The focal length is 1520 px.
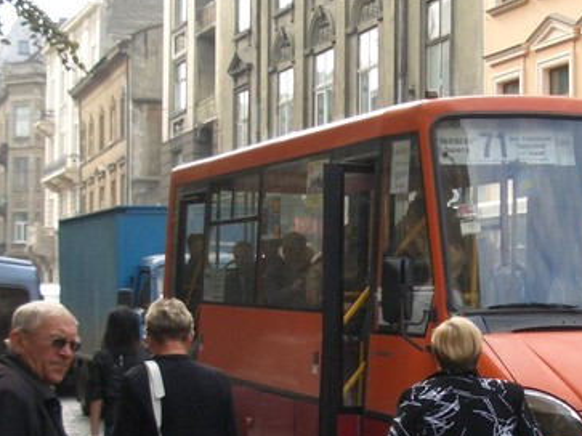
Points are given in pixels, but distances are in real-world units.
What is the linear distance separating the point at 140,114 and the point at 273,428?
5480 centimetres

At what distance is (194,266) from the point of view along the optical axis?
13910 mm

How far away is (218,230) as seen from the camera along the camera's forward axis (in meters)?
13.1

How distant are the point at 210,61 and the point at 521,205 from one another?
1835 inches

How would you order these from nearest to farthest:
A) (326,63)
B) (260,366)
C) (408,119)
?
(408,119)
(260,366)
(326,63)

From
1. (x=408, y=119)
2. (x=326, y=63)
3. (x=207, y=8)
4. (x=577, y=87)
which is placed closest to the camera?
(x=408, y=119)

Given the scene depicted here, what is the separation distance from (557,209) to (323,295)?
1991mm

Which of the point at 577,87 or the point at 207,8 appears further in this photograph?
the point at 207,8

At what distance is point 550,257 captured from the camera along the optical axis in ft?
28.9

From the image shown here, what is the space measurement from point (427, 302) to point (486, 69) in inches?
980

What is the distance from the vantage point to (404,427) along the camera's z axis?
21.0ft

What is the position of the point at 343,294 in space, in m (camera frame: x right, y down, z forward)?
(0.35, 0.51, 10.16)

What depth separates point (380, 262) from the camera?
9695mm

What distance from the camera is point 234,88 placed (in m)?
50.6

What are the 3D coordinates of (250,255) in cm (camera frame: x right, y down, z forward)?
(-32, 30, 1219)

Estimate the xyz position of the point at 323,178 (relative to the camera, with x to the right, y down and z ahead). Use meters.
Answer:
(0.22, -0.26, 10.24)

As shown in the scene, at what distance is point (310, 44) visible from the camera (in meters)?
43.7

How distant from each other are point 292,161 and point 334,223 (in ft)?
4.80

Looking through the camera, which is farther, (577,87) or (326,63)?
(326,63)

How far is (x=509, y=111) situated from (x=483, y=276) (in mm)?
1106

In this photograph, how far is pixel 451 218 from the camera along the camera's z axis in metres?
9.01

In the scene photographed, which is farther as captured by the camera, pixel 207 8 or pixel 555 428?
pixel 207 8

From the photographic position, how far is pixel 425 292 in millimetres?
8974
